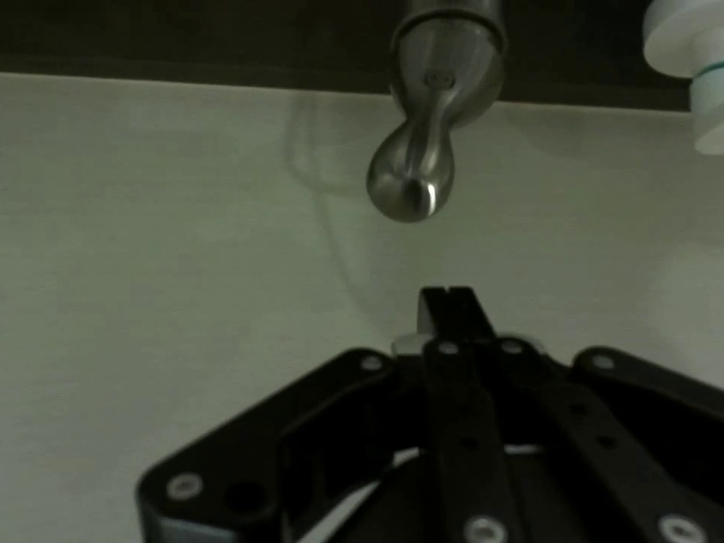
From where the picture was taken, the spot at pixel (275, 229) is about 14.9in away.
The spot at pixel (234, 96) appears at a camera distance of 14.6in.
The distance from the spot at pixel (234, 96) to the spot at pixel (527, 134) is 7.6in.
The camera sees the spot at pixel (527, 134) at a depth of 13.8in.
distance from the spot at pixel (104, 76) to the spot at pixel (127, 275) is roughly 5.4in
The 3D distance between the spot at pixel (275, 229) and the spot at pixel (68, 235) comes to 6.0in.
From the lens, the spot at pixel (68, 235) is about 15.5in away.
